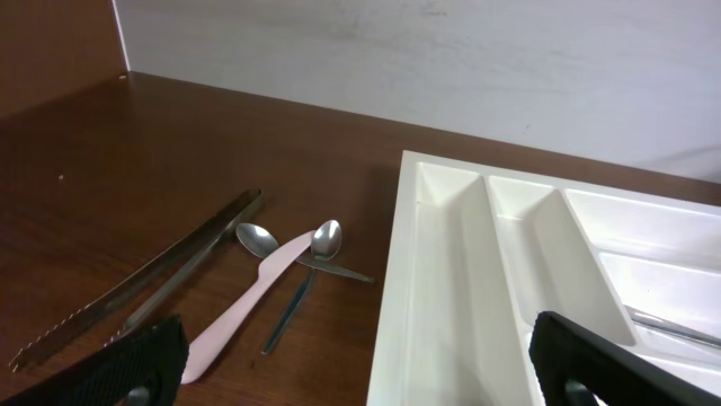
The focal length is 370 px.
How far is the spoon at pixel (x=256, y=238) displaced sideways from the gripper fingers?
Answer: left by 9.5 cm
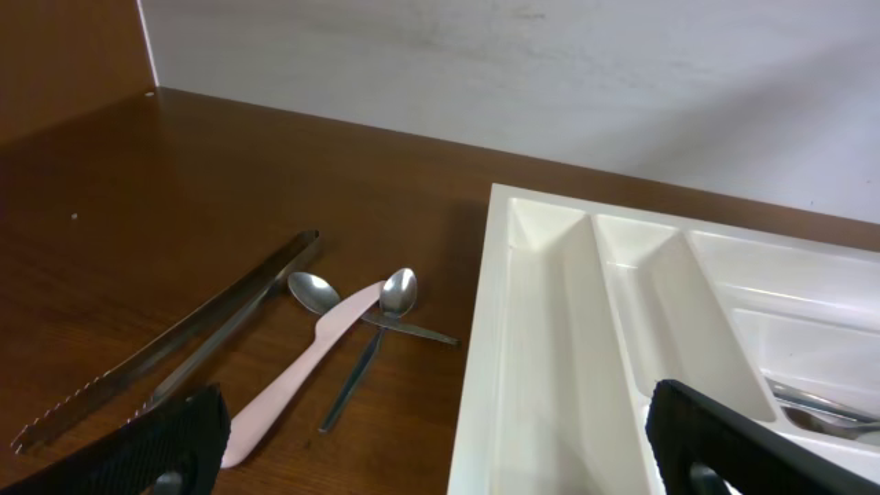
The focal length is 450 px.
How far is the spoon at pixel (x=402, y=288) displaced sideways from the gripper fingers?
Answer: left by 2.9 cm
